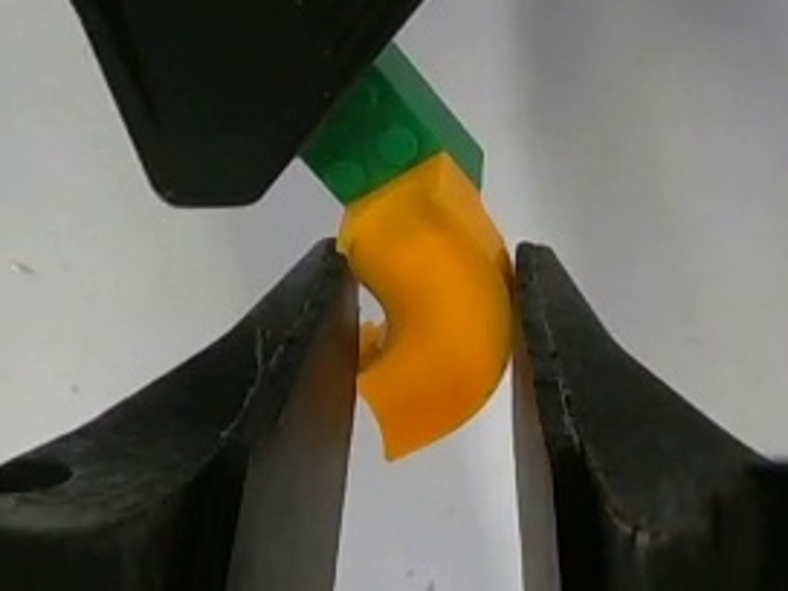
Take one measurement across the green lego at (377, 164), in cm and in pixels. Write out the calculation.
True span ≈ 1.8 cm
Endpoints: (337, 199), (444, 107)
Span in pixels = √((444 − 337)² + (199 − 107)²) = 141 px
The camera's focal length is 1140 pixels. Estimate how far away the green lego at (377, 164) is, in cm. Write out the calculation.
Distance from the camera = focal length × true span ÷ span in pixels = 1140 × 1.8 ÷ 141 = 14.6 cm
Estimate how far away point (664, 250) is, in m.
0.30
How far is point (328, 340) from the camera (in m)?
0.12
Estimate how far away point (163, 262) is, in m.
0.29
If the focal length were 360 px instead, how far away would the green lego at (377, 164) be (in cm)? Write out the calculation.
Distance from the camera = focal length × true span ÷ span in pixels = 360 × 1.8 ÷ 141 = 4.6 cm
